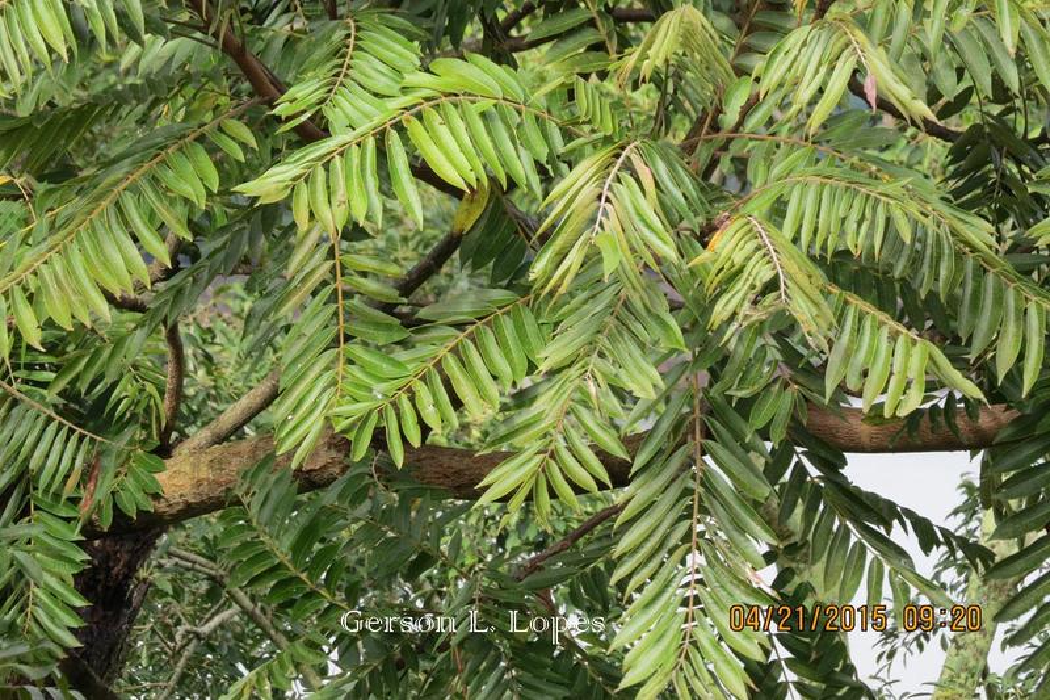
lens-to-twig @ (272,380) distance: 3.52 m
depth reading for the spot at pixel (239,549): 2.99 m
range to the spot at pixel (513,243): 3.02 m
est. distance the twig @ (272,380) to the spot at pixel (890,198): 1.42 m
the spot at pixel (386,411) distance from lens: 2.53 m
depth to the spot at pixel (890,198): 2.48 m
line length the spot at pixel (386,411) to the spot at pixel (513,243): 0.58 m
